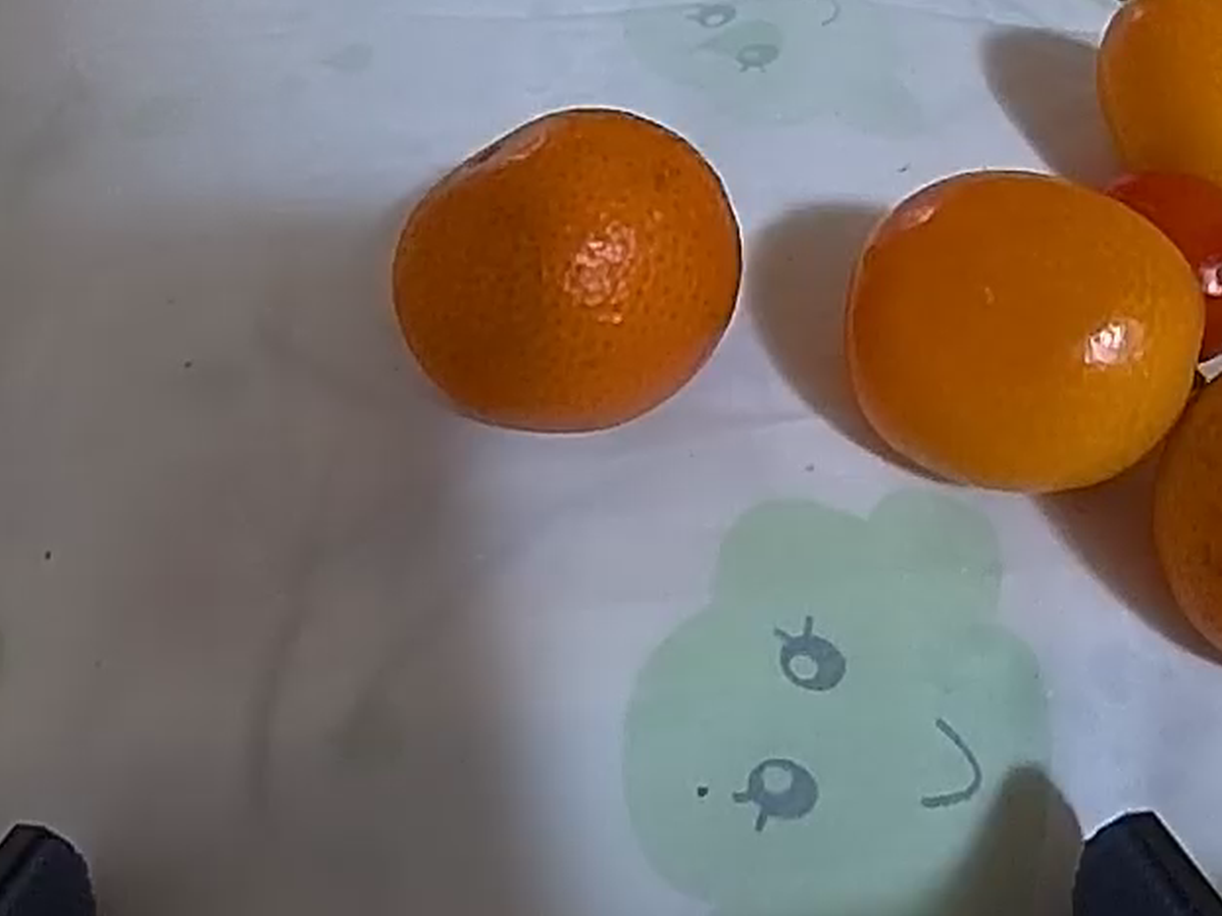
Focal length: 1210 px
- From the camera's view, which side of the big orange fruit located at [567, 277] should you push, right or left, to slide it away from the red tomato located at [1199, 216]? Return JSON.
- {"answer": "right"}
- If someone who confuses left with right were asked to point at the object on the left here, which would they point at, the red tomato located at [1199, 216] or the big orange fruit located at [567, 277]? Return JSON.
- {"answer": "the red tomato"}
